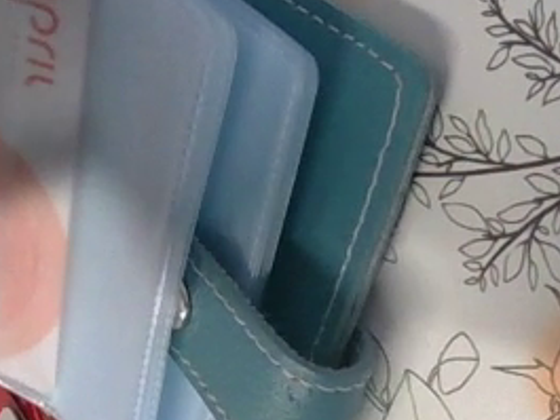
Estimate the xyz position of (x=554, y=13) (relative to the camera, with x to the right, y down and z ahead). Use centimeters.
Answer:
(3.2, -2.2, 10.4)

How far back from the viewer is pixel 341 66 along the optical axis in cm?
12.2

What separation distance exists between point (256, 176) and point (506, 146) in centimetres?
3.4

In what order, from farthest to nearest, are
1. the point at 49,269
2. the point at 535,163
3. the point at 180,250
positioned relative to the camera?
the point at 49,269, the point at 180,250, the point at 535,163

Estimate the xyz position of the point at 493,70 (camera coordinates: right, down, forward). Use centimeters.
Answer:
(2.6, -1.7, 11.1)

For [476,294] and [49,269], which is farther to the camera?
[49,269]

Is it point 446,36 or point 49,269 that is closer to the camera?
point 446,36

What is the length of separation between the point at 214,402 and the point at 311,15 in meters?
0.06

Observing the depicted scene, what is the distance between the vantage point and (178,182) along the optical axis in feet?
0.43

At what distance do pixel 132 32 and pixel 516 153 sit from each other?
6.1 cm

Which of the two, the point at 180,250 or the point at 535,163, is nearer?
the point at 535,163

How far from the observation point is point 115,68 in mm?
145

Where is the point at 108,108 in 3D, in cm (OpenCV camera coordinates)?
(-2.5, -1.5, 14.7)

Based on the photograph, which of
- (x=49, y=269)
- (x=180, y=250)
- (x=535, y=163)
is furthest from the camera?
(x=49, y=269)

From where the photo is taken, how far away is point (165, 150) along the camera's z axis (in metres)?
0.13

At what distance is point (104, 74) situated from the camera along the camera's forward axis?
0.15 metres

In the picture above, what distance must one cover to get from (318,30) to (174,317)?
0.05 m

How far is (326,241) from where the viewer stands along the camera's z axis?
0.416ft

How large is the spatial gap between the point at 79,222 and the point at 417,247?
0.209ft

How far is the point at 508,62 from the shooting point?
0.360ft

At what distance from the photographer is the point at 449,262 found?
12.1 centimetres

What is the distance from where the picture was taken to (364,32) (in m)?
0.12
